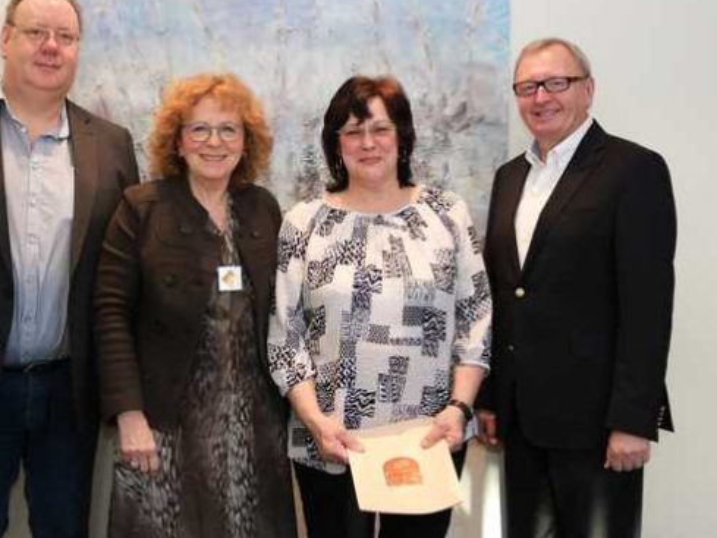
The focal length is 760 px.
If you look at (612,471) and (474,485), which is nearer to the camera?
(612,471)

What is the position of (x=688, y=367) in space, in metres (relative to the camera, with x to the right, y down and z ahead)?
(1.01, 0.30, 2.39)

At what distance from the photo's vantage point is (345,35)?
2.27 m

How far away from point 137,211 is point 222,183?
0.22 m

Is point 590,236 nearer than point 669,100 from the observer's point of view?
Yes

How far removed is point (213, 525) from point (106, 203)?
83cm

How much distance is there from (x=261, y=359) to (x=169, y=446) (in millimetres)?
305

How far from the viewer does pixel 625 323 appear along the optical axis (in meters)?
1.81

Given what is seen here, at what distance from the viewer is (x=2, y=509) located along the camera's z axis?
1930mm

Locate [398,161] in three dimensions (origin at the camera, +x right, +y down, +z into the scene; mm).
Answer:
(97, -264, 1893)

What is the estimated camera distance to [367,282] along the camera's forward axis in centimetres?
176

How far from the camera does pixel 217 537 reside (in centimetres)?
183

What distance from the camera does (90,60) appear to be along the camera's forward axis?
2.24m

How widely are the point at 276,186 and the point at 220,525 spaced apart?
3.27ft

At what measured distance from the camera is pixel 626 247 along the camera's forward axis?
1794 mm

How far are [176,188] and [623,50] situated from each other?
1.38 metres

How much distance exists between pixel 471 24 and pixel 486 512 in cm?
148

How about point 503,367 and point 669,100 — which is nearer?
point 503,367

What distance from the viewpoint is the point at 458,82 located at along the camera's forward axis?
7.52 feet

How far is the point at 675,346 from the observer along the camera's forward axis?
2.38m

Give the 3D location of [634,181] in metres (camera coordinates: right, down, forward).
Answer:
(0.64, -0.20, 1.82)
